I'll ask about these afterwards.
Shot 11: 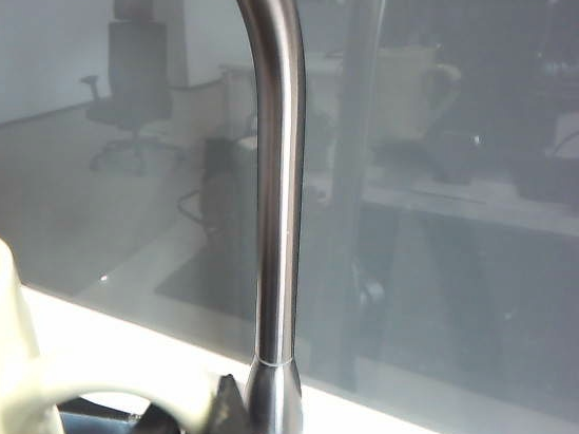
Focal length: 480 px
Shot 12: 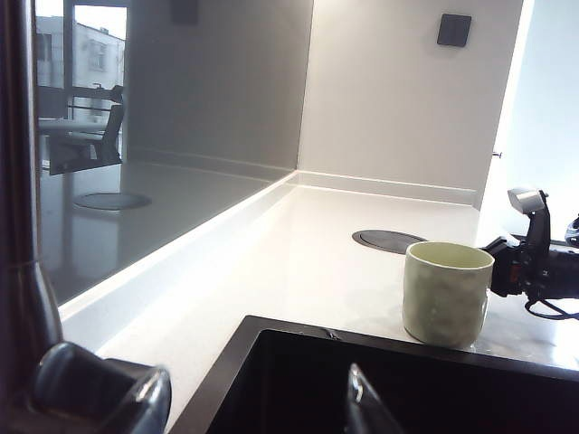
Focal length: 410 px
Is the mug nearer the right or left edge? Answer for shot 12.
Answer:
right
